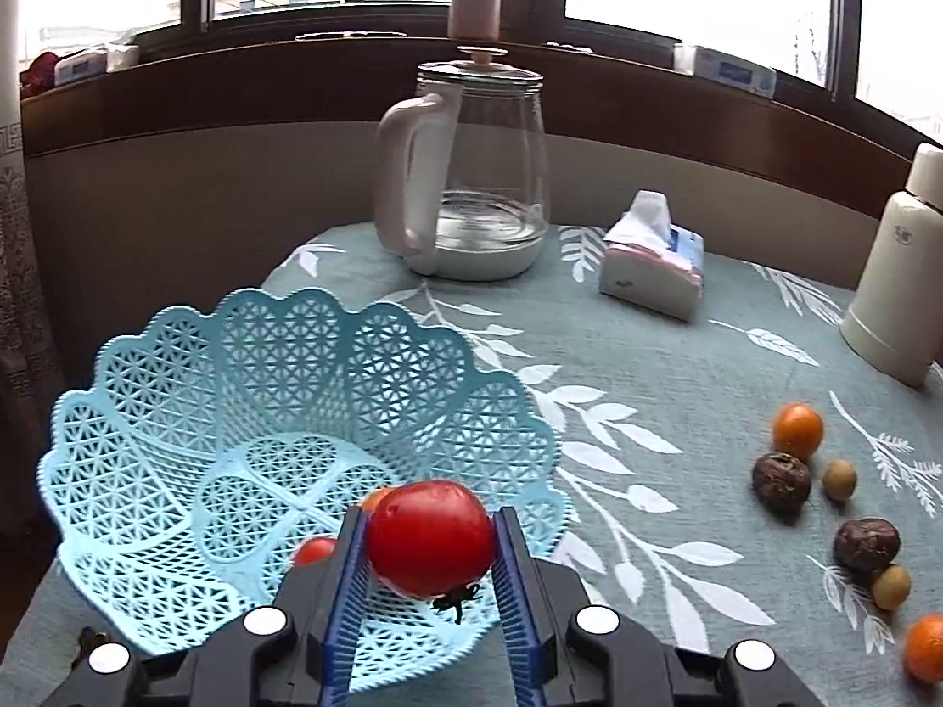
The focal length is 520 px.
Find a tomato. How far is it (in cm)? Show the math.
Position in the image: (429, 535)
Opposite edges: (415, 482), (443, 596)
Span in pixels = √((443 - 415)² + (596 - 482)²) = 117 px
Real span ≈ 2.6 cm
Distance = focal length × real span / span in pixels = 520 × 2.6 / 117 = 11.6 cm
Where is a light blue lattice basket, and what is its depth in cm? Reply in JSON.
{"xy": [227, 436], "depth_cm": 25.6}
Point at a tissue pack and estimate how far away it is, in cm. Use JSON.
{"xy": [655, 260], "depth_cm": 41.5}
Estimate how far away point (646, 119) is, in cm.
55.9
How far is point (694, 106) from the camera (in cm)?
53.6
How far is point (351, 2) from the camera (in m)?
0.636
